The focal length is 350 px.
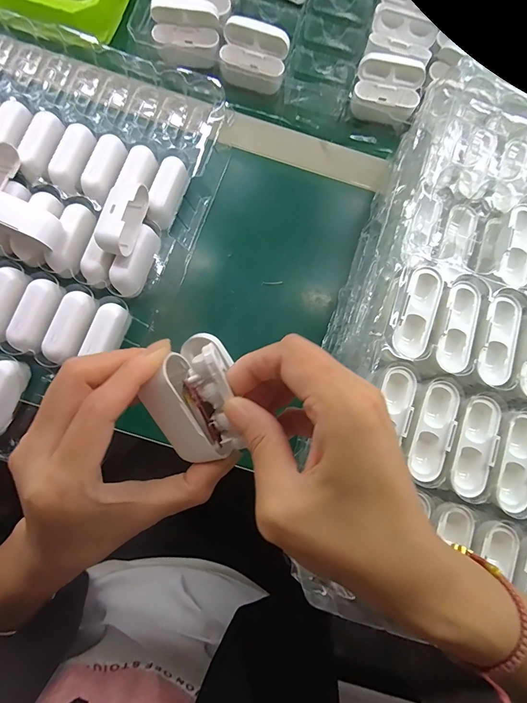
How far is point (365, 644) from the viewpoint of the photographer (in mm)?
882

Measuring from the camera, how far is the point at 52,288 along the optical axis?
30.0 cm

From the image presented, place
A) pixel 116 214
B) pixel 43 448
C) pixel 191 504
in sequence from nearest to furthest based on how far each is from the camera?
pixel 43 448
pixel 191 504
pixel 116 214

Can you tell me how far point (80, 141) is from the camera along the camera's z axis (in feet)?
1.051

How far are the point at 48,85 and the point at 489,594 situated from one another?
522 mm

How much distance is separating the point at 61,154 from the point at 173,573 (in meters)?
0.413

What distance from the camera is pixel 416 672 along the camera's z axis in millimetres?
883

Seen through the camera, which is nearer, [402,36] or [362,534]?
[362,534]

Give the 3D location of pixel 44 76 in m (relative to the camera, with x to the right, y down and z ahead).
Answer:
(-0.221, -0.277, 0.356)

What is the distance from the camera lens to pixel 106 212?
29.0 centimetres

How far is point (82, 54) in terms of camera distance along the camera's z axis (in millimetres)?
351

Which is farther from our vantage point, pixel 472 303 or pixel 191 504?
pixel 472 303

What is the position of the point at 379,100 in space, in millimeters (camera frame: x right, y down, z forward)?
(121, -261, 368)

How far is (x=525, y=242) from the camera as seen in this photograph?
0.263 m

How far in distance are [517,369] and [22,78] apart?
0.517 m

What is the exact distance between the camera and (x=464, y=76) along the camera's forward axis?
26.0 centimetres

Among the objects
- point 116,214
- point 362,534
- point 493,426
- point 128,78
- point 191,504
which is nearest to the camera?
point 362,534

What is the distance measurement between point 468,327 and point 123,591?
38.8 centimetres

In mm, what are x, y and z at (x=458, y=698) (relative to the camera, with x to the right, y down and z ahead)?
(471, 839, 854)

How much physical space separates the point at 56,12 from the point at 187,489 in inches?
18.58

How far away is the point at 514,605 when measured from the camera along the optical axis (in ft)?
0.482

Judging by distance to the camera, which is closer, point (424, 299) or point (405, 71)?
point (424, 299)

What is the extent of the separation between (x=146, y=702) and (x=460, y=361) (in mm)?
296
